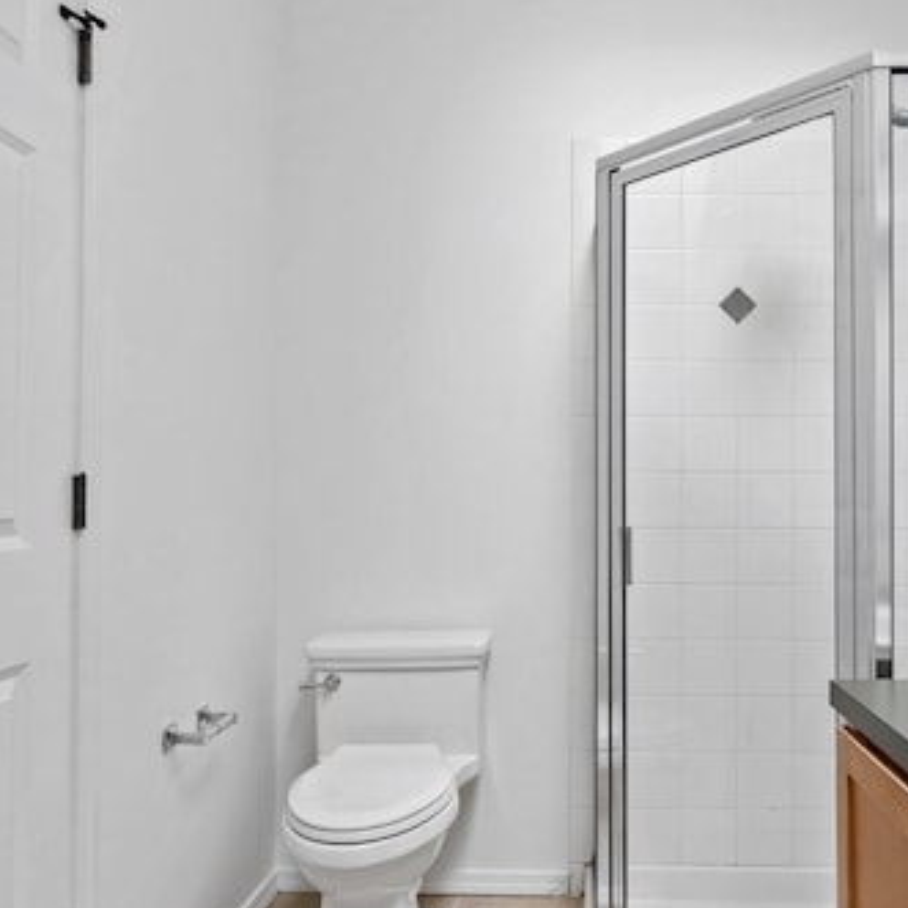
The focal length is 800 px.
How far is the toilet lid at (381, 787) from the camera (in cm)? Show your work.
Opposite edges: (287, 794), (456, 788)
Actual size: about 37.1 cm
Size in pixels = sqrt((456 - 287)^2 + (794 - 788)^2) = 169 px
Depth = focal length * actual size / size in pixels = 800 * 37.1 / 169 = 175.6 cm
